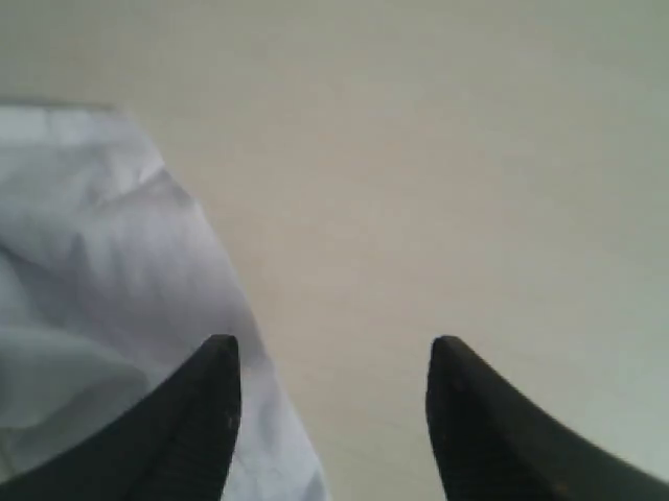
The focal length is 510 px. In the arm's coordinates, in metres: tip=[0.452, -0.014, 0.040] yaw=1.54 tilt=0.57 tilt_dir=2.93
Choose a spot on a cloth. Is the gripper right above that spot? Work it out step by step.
Cloth: at (79, 249)
Going straight down, the gripper lands at: (308, 356)
Error right in the picture: about -0.074 m
Error up in the picture: about 0.033 m
Picture right, in the arm's axes = (cos(yaw), sin(yaw)) = (cos(1.54), sin(1.54)) = (0.031, 1.000)
Picture up, in the arm's axes = (-sin(yaw), cos(yaw)) = (-1.000, 0.031)
Move = error right * picture right + error up * picture up = -0.074 * (0.031, 1.000) + 0.033 * (-1.000, 0.031) = (-0.035, -0.073) m
Goal = tip + move = (0.452, -0.014) + (-0.035, -0.073) = (0.417, -0.087) m
Length of the move = sqrt((-0.035)^2 + (-0.073)^2) = 0.081 m
Lined up (within 0.02 m)? 0.081 >= 0.02, so no
